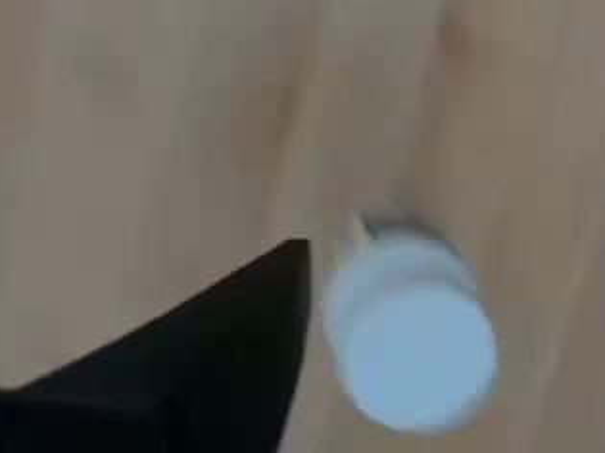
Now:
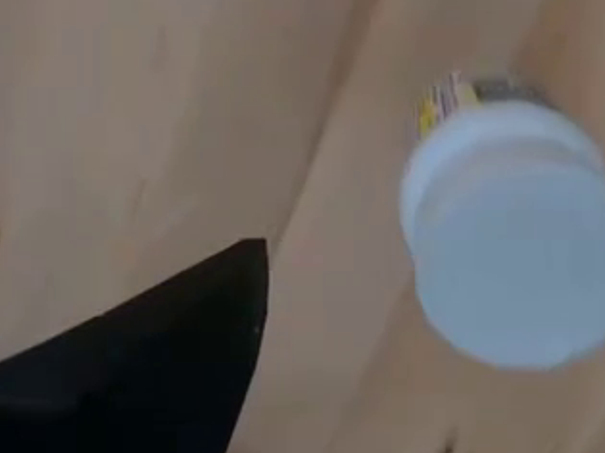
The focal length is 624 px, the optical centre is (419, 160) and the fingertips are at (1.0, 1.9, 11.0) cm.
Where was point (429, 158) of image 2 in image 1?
[344, 289]
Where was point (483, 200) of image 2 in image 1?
[385, 320]
